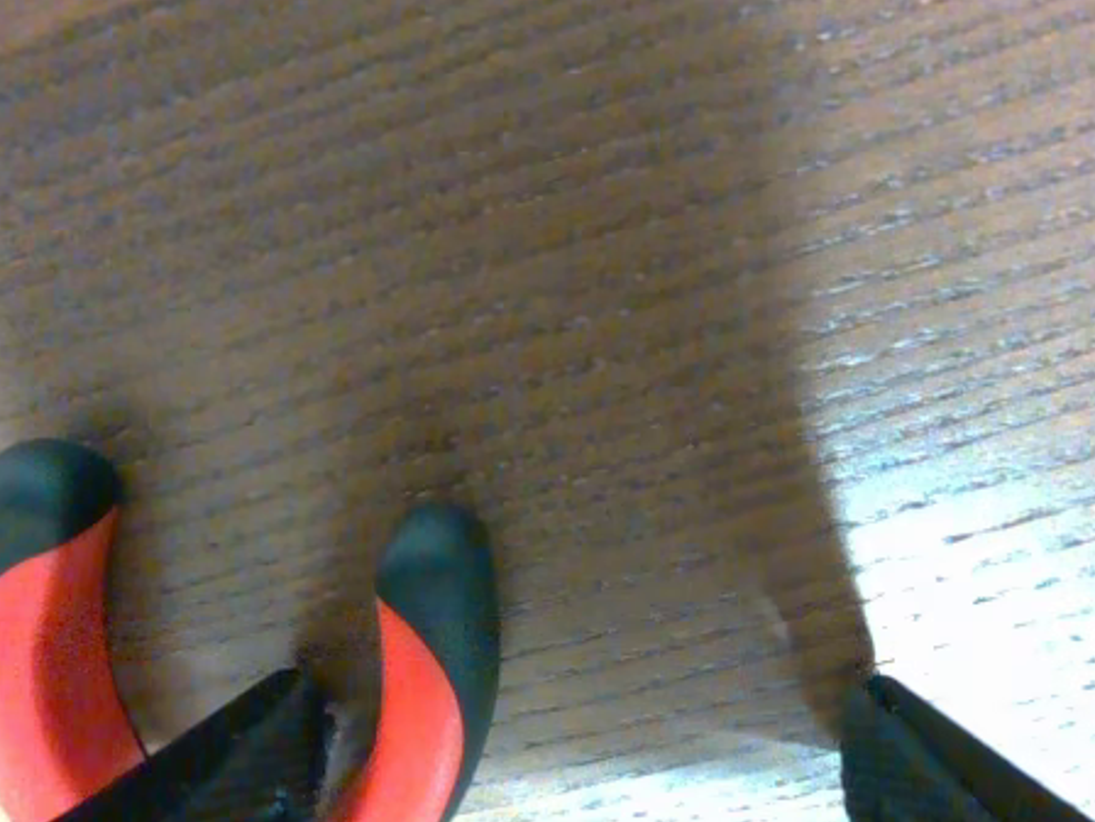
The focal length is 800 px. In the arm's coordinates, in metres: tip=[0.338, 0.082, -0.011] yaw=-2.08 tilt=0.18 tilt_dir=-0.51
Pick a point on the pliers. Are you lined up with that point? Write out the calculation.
Pliers: pixel (118, 813)
Going straight down, the gripper lands at: (580, 709)
Error right in the picture ≈ -0.036 m
Error up in the picture ≈ 0.013 m (as if seen from straight overhead; perspective puts the point's pixel below the landing spot)
Picture right, in the arm's axes = (cos(yaw), sin(yaw)) = (cos(-2.08), sin(-2.08)) = (-0.487, -0.873)
Picture up, in the arm's axes = (-sin(yaw), cos(yaw)) = (0.873, -0.487)
Move = error right × picture right + error up × picture up = -0.036 × (-0.487, -0.873) + 0.013 × (0.873, -0.487) = (0.029, 0.025) m
New position = tip + move = (0.338, 0.082) + (0.029, 0.025) = (0.367, 0.107) m
Distance to move = √(0.029² + 0.025²) = 0.038 m
Lined up (within 0.02 m)? 0.038 ≥ 0.02, so no
